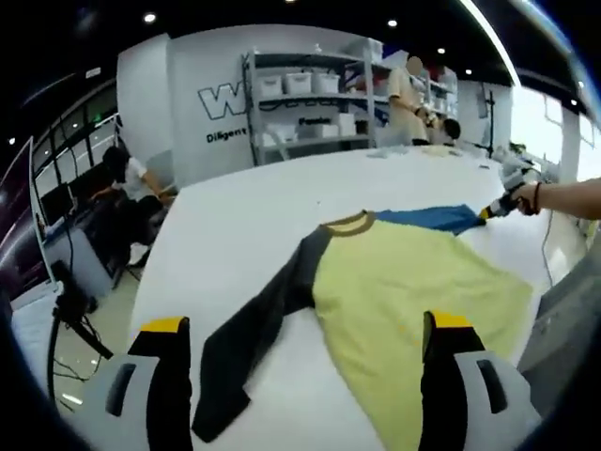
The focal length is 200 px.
**Question:** With the mustard collar @ <346, 224> as zero, what's the depth of the person standing @ <408, 94>?
**Answer:** 0.85 m

**Question:** With the blue sleeve @ <427, 218> as zero, what's the depth of pixel <236, 156>?
**Answer:** 1.98 m

**Question:** With pixel <276, 82> as zero, what's the depth of pixel <204, 117>?
**Answer:** 0.28 m

**Question:** With the dark grey sleeve @ <254, 338> as zero, what's the depth of pixel <229, 245>?
**Answer:** 0.19 m

**Question:** Give the depth of pixel <359, 137> relative to the camera.
**Answer:** 2.39 m

**Question:** Kindly provide the distance between the mustard collar @ <346, 224> and the person standing @ <408, 94>.
**Answer:** 1.62 m

